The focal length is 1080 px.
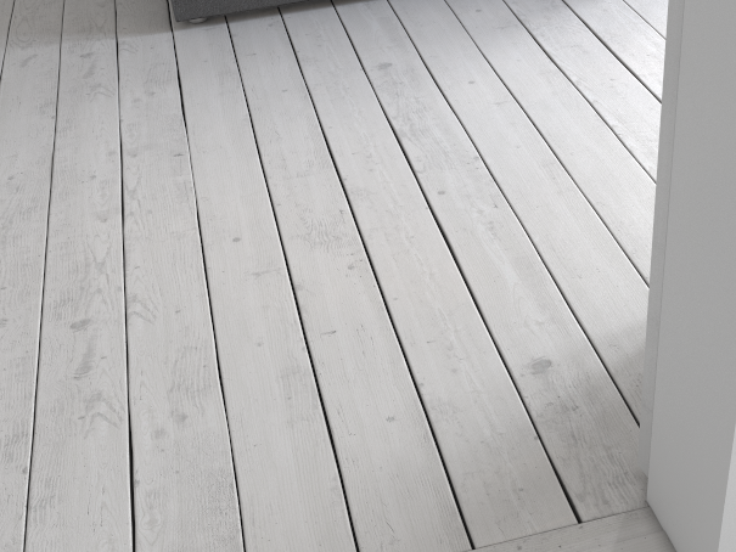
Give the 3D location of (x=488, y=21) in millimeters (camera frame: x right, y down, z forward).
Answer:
(373, -789, 3315)

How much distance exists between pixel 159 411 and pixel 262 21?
180 cm

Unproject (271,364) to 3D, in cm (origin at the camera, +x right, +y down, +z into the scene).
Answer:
(-18, 17, 209)

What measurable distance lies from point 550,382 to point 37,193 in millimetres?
1420

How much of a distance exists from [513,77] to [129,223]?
1.14 m

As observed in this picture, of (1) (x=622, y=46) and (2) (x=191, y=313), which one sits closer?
(2) (x=191, y=313)

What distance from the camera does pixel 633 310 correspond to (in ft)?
6.92

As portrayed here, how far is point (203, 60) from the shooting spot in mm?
3261

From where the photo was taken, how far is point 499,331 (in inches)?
82.7

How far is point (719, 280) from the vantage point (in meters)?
1.28

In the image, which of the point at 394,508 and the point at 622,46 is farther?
the point at 622,46

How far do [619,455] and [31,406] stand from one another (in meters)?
1.09

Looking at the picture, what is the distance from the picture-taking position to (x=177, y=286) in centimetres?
233

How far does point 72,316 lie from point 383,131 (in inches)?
37.6

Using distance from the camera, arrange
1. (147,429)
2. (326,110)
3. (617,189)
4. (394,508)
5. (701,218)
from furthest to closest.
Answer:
1. (326,110)
2. (617,189)
3. (147,429)
4. (394,508)
5. (701,218)

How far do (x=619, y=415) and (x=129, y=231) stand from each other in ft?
4.04

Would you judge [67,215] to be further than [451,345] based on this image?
Yes

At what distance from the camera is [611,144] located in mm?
2636

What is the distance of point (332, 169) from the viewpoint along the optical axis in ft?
8.77

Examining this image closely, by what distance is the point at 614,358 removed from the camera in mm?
2003

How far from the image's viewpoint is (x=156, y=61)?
3279 mm

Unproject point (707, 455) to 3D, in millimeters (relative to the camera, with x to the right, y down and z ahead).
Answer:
(456, 241, 1431)

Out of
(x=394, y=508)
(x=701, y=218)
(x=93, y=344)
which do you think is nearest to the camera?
(x=701, y=218)
